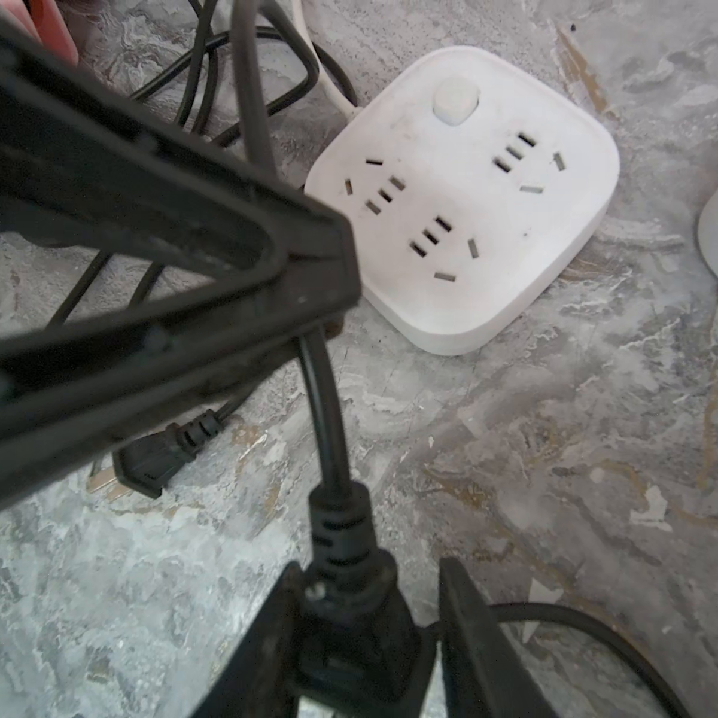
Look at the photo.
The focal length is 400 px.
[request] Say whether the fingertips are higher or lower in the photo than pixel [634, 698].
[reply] higher
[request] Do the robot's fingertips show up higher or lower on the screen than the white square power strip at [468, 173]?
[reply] lower
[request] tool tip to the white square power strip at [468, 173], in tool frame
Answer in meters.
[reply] 0.033 right, then 0.077 up, then 0.098 forward
